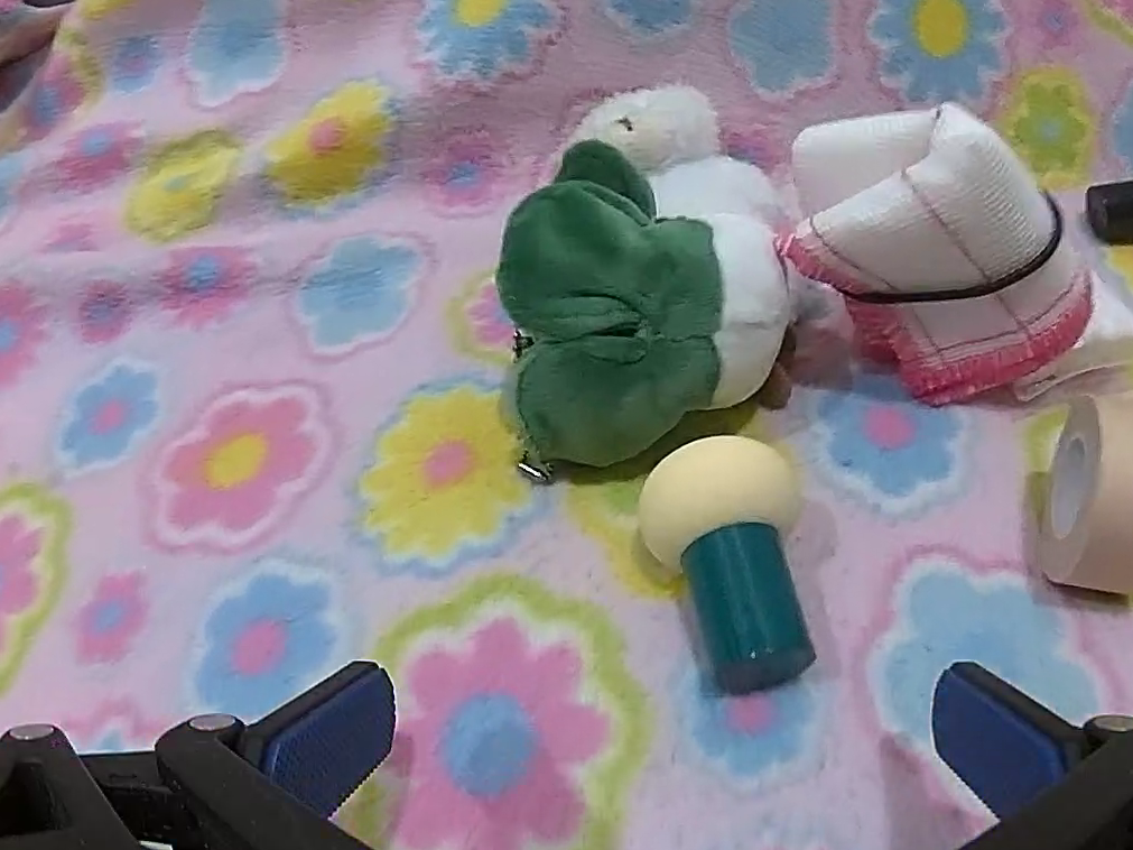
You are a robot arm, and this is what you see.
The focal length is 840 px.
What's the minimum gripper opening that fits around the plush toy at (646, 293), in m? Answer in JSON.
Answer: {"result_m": 0.073}
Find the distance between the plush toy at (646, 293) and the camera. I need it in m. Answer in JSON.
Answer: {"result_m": 0.202}
